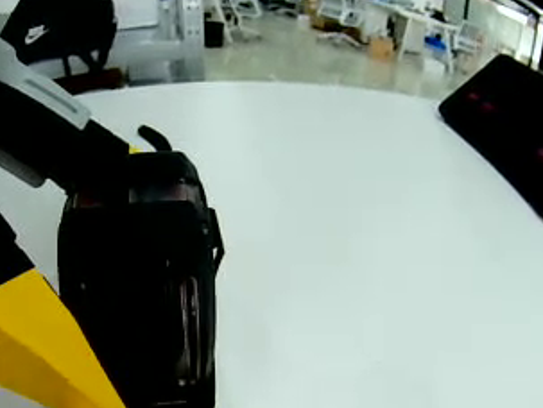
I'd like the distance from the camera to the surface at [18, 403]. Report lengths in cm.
11.6 cm.
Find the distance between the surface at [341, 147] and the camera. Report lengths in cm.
33.7 cm.
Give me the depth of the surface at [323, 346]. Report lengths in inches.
6.6 in.
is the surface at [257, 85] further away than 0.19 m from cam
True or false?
True.
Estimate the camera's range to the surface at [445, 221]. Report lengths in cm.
27.0 cm.
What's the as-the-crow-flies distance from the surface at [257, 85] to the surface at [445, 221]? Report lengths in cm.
29.1 cm.
